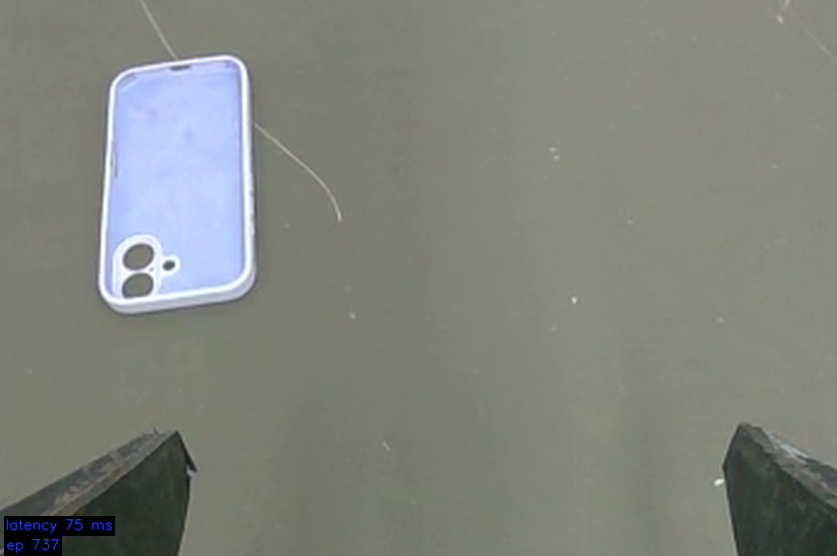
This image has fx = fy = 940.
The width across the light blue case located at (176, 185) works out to 3.2 in.
